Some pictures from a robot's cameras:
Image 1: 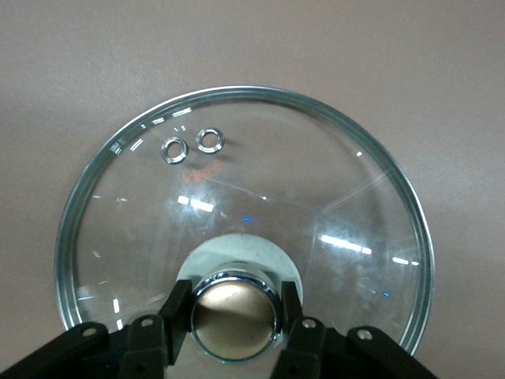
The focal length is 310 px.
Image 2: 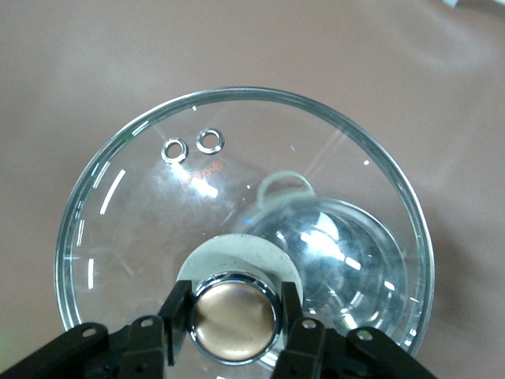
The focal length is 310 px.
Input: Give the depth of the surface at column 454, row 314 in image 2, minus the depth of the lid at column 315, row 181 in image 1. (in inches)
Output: 12.0 inches
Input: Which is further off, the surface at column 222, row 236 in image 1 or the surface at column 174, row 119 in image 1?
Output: the surface at column 174, row 119 in image 1
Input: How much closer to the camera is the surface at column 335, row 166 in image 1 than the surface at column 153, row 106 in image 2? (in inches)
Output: 11.1 inches
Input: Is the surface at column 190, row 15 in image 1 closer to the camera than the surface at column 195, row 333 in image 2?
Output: no
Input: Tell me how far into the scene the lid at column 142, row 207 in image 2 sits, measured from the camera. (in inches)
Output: approximately 8.5 inches
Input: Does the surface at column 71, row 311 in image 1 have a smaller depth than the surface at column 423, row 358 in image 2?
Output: yes
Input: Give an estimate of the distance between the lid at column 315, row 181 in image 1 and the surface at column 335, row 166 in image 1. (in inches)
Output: approximately 0.7 inches
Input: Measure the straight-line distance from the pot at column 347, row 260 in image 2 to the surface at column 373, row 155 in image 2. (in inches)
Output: approximately 3.0 inches
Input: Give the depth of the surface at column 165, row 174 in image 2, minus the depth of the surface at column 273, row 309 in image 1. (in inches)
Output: 3.2 inches
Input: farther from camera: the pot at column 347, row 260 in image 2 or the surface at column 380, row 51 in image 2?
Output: the surface at column 380, row 51 in image 2
